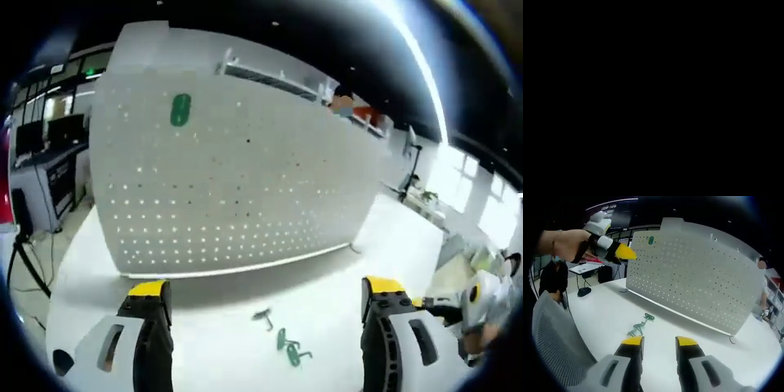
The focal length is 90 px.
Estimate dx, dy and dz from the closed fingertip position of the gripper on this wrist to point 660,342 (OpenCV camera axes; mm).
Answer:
(-5, 93, 120)

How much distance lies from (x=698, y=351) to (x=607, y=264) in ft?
9.736

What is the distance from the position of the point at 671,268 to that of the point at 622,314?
28.5cm

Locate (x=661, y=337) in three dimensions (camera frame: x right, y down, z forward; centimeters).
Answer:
(1.1, 13.9, 26.8)

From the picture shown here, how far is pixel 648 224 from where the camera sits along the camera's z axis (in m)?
2.867

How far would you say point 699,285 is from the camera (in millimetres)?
326

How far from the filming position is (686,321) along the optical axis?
14.73 inches

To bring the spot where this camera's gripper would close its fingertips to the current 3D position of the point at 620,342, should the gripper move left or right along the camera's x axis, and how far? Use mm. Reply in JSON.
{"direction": "left", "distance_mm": 124}

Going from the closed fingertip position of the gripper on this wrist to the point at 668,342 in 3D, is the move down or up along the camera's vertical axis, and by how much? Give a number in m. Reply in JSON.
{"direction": "down", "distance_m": 0.096}

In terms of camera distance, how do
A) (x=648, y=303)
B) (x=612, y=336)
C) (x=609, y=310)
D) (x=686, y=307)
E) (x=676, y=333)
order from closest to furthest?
(x=612, y=336)
(x=676, y=333)
(x=609, y=310)
(x=686, y=307)
(x=648, y=303)

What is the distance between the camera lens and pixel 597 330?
0.218 metres

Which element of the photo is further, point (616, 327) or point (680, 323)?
point (680, 323)

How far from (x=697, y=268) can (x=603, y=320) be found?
1.371 feet

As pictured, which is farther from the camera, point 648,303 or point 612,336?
point 648,303

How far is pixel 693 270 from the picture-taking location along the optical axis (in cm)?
31.9

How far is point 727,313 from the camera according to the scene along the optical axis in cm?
28.9

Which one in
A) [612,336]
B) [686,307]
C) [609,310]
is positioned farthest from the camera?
[686,307]

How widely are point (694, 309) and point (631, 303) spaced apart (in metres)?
0.297

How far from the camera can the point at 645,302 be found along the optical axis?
1.490 feet

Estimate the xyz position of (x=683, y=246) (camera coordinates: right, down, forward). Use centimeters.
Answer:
(10.3, -20.4, 30.5)

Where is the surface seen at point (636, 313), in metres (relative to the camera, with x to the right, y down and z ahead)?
(-0.095, 0.072, 0.358)

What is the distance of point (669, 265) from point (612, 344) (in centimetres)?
37.1

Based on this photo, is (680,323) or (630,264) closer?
(680,323)

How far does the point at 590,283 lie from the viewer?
86.09 inches

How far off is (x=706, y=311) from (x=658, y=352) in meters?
0.265

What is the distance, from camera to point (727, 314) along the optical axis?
0.291 meters

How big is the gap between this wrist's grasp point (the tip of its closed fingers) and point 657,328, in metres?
0.188
